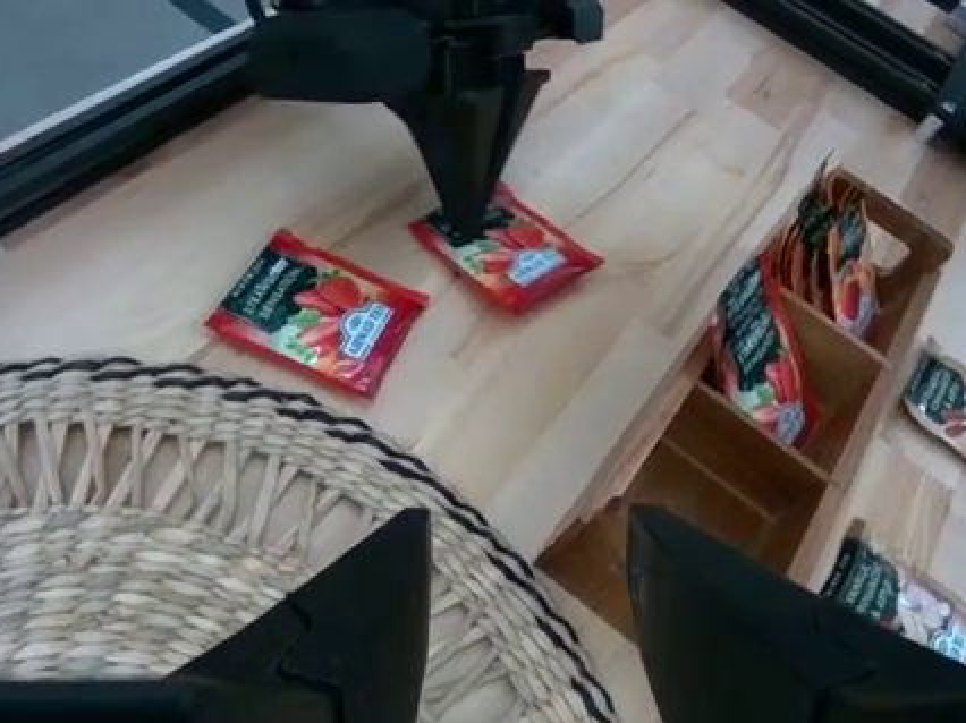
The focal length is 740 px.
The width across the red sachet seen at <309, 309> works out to 0.073 m.
